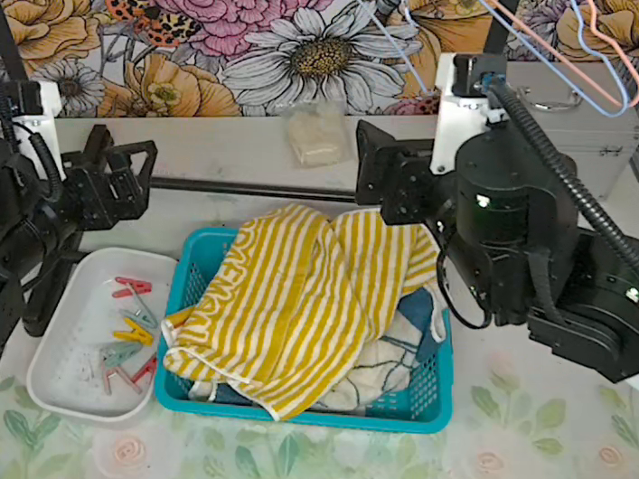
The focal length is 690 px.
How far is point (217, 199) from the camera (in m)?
1.130
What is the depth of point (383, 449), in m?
0.869
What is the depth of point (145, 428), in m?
0.886
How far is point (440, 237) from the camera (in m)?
0.512
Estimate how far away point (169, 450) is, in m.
0.871
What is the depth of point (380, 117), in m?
1.270
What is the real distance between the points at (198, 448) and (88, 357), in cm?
19.9
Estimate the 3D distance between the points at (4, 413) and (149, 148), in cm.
46.6
